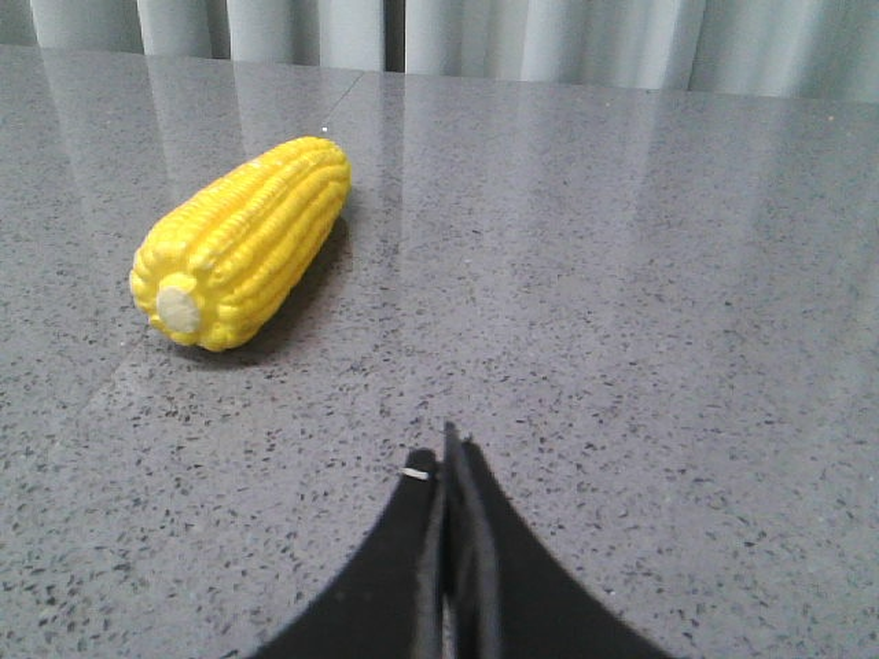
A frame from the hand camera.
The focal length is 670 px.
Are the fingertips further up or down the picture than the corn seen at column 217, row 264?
down
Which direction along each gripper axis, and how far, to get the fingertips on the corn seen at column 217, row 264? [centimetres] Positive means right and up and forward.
-7.6, +0.8, +11.7
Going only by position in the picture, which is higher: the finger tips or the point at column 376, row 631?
the finger tips
